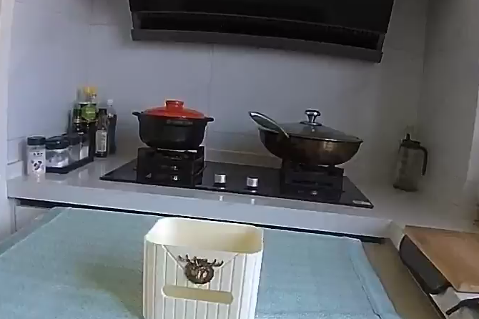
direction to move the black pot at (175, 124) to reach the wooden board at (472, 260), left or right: right
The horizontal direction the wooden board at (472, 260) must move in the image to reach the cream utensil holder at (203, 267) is left.
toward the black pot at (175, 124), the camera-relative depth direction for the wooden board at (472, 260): farther
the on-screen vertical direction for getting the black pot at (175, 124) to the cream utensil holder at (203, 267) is down
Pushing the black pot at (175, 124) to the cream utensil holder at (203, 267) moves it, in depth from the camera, closer
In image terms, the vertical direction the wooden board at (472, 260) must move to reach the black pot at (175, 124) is up.
